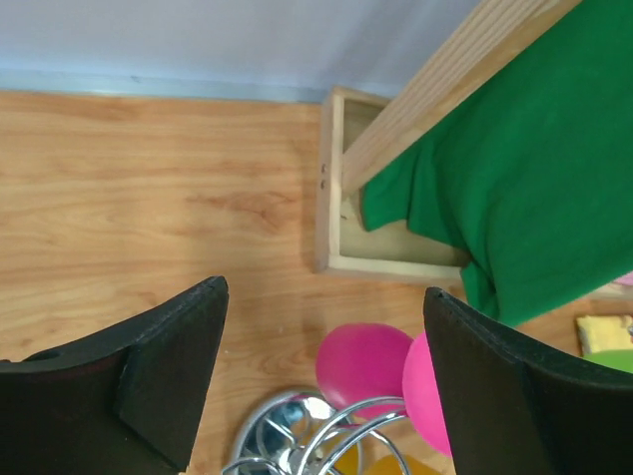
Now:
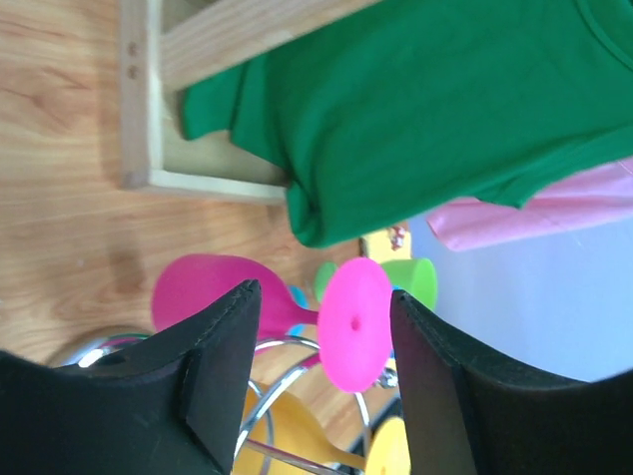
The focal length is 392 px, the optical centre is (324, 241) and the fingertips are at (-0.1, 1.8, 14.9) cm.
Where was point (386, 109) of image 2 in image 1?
[543, 177]
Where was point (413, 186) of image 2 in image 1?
[587, 254]
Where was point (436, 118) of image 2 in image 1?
[599, 176]
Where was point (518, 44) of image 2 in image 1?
out of view
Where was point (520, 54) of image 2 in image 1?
out of view
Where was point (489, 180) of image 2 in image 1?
out of view
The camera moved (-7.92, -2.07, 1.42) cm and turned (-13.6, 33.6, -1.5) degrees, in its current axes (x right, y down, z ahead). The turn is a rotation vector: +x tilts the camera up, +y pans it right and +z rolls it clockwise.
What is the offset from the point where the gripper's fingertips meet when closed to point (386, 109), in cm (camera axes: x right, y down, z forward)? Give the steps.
Same point in image 1: (543, 177)
Lens distortion: small
Without the rotation = (543, 177) rotated by (13.6, -33.6, 1.5) degrees = (301, 91)
Shift in x = 301 - 386 = -85 px
Pixels from centre = 301 - 324 = -23 px
Depth = (focal length × move right - pixels from centre × move ahead) / shift = (392 × (-7.92) - (-23) × 1.42) / (-85) = (-3104.64 - (-32.66)) / (-85) = -3071.98 / (-85) = 36.1 cm
Right of the camera = (x - centre x) × depth / focal length = (386 - 324) × 36.1 / 392 = 5.7 cm
Down from the camera = (y - centre y) × depth / focal length = (109 - 241) × 36.1 / 392 = -12.2 cm
Offset = (right, down, depth) - fingertips = (5.7, -12.2, 36.1) - (-0.1, 1.8, 14.9) = (5.8, -14.0, 21.2) cm
Between the fingers? no
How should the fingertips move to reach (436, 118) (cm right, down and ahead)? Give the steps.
Same point in image 1: (599, 176)
Lens distortion: small
Without the rotation = (599, 176) rotated by (13.6, -33.6, 1.5) degrees = (343, 99)
Shift in x = 343 - 436 = -93 px
Pixels from centre = 343 - 324 = 19 px
Depth = (focal length × move right - pixels from centre × move ahead) / shift = (392 × (-7.92) - 19 × 1.42) / (-93) = (-3104.64 - 26.98) / (-93) = -3131.62 / (-93) = 33.7 cm
Right of the camera = (x - centre x) × depth / focal length = (436 - 324) × 33.7 / 392 = 9.6 cm
Down from the camera = (y - centre y) × depth / focal length = (118 - 241) × 33.7 / 392 = -10.6 cm
Offset = (right, down, depth) - fingertips = (9.6, -10.6, 33.7) - (-0.1, 1.8, 14.9) = (9.7, -12.4, 18.8) cm
Between the fingers? no
